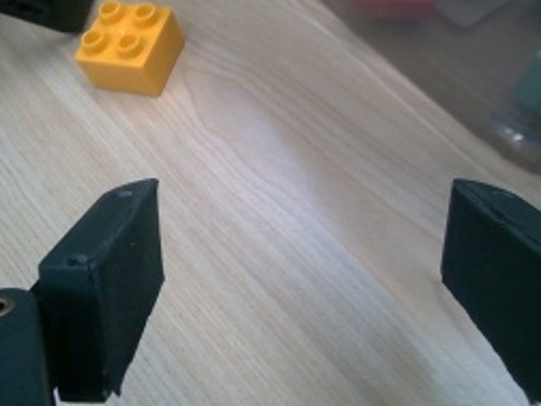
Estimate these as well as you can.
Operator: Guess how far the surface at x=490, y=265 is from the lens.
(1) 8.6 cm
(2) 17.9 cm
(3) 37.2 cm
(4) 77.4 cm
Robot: (1)
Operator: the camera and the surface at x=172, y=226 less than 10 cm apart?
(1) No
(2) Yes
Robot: (1)
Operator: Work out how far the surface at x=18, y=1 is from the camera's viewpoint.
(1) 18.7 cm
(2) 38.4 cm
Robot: (1)
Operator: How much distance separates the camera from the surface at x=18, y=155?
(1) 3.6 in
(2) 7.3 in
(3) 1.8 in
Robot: (2)
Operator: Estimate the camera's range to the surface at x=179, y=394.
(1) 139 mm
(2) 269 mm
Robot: (1)
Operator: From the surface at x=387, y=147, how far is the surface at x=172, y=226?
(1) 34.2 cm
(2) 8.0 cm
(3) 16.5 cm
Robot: (2)
